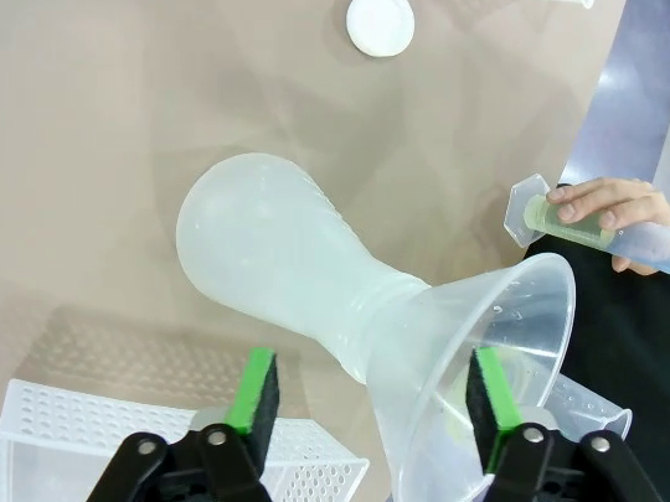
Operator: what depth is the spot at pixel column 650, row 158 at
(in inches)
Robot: 111.8
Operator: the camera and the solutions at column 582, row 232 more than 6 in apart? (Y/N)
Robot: Y
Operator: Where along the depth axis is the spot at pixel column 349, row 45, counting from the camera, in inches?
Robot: 11.9
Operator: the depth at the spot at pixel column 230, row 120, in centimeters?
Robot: 27.6
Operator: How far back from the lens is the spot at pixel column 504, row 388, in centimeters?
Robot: 11.2
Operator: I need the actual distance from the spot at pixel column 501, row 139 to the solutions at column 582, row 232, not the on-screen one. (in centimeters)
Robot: 14.1
